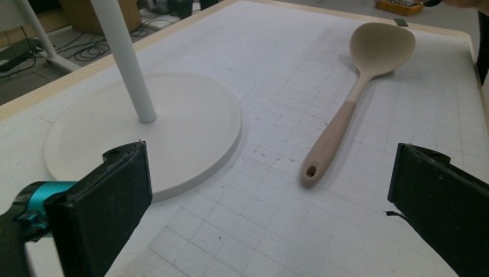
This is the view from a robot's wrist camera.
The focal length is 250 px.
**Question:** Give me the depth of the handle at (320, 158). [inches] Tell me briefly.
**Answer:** The z-distance from the camera to the handle at (320, 158) is 9.3 inches.

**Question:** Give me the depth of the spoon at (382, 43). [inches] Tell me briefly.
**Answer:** The z-distance from the camera to the spoon at (382, 43) is 14.6 inches.

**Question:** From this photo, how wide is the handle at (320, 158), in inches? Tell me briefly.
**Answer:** The real-world width of the handle at (320, 158) is close to 0.8 inches.

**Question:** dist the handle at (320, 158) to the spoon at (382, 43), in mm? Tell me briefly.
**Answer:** From the handle at (320, 158) to the spoon at (382, 43) it is 248 millimeters.

